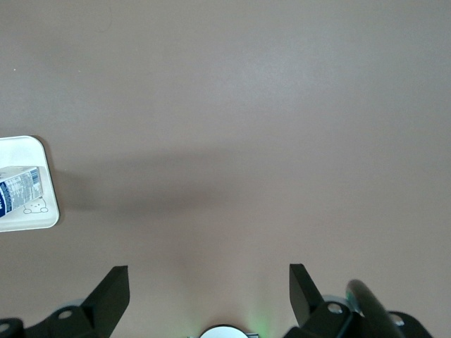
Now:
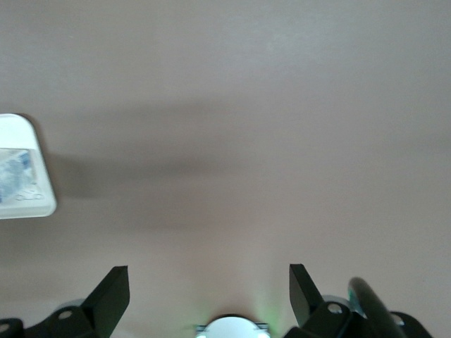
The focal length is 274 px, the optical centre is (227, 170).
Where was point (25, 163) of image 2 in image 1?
[33, 178]
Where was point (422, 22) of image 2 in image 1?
[367, 51]
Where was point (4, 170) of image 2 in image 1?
[16, 182]
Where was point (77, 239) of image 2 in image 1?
[77, 250]
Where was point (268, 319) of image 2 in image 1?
[258, 330]
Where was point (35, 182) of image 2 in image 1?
[41, 196]
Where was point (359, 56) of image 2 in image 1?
[318, 80]
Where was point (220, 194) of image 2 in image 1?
[206, 204]
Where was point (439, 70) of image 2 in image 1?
[387, 90]
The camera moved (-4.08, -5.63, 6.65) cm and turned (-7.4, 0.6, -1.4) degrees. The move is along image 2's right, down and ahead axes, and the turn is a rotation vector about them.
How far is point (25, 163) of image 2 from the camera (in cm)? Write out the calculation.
Same point in image 1: (33, 178)
Lens distortion: small
With the camera's turn undone = (33, 178) rotated by (7.4, -0.6, 1.4) degrees = (28, 138)
Parallax in y = 138 - 163 = -25 px
Pixels from centre = 138 - 170 = -32 px
Depth = (focal length · move down - pixels from centre · move ahead) / parallax = (274 · (-5.63) - (-32) · 6.65) / (-25) = (-1542.62 - (-212.8)) / (-25) = -1329.82 / (-25) = 53.2 cm
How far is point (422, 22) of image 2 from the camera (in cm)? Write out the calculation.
Same point in image 1: (367, 51)
Lens distortion: small
With the camera's turn undone = (367, 51) rotated by (7.4, -0.6, 1.4) degrees = (376, 11)
Parallax in x = 376 - 422 = -46 px
Pixels from centre = 376 - 227 = 149 px
Depth = (focal length · move right - pixels from centre · move ahead) / parallax = (274 · (-4.08) - 149 · 6.65) / (-46) = (-1117.92 - 990.85) / (-46) = -2108.77 / (-46) = 45.8 cm
